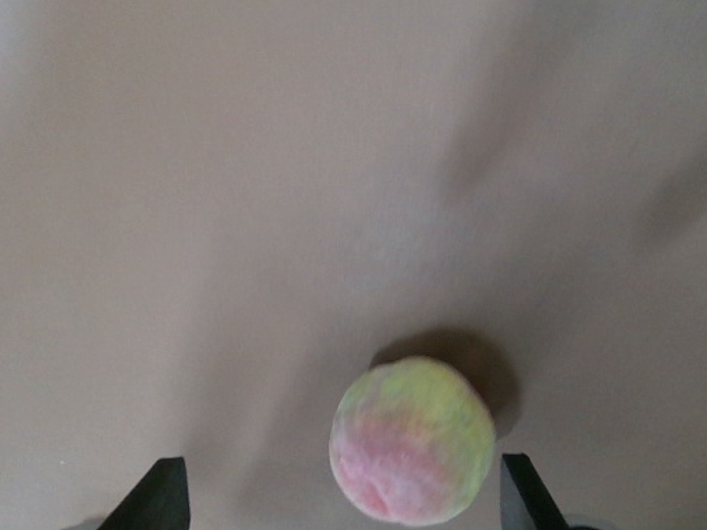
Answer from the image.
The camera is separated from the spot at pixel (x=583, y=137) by 19.9 cm.
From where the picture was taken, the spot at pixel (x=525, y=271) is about 22.8 cm away.
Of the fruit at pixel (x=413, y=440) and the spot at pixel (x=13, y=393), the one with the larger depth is the spot at pixel (x=13, y=393).
